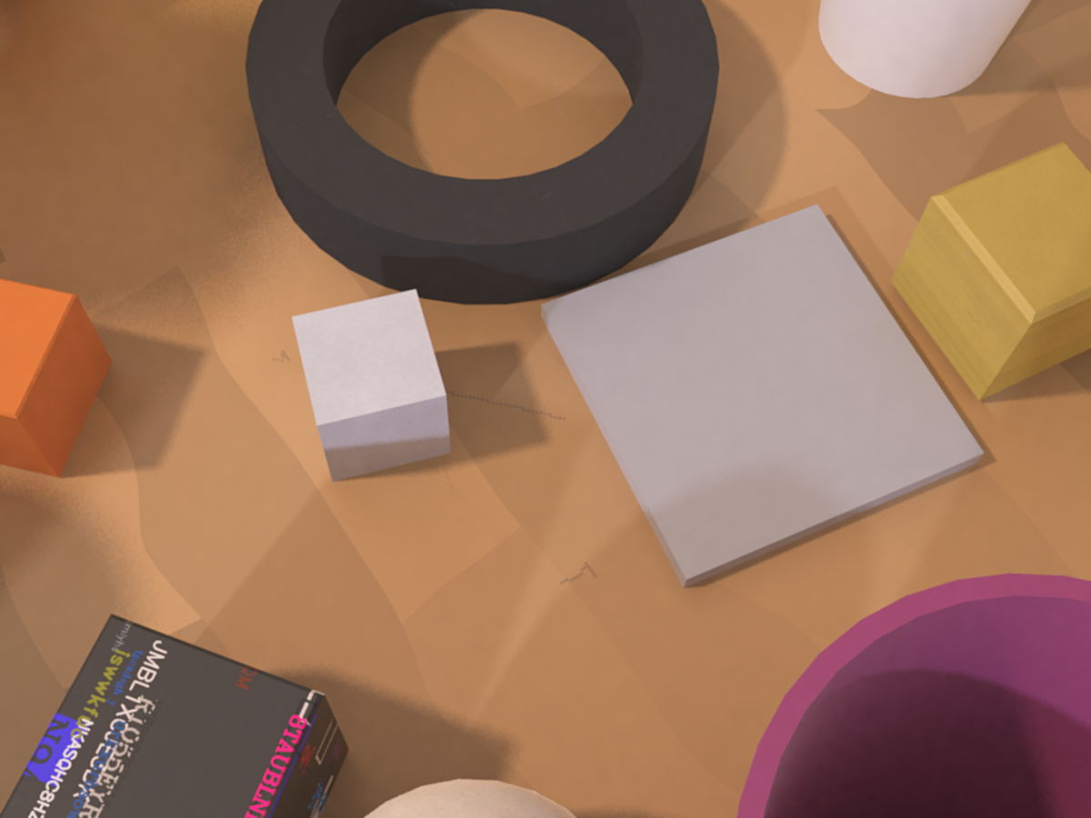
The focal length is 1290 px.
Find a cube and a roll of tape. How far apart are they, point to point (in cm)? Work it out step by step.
Cube: at (374, 384), depth ~ 25.8 cm
Roll of tape: at (483, 218), depth ~ 28.1 cm
Gap in the image plane ~ 4.2 cm
Depth gap = 28.1 - 25.8 = 2.3 cm
Straight-line distance = sqrt(gap in the image plane**2 + depth gap**2) = sqrt(4.2**2 + 2.3**2) = 4.8 cm
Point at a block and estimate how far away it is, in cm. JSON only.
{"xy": [1005, 270], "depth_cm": 26.5}
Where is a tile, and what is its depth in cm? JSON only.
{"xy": [755, 392], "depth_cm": 28.4}
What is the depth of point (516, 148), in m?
0.321
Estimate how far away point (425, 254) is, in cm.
28.3
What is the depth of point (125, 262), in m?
0.302
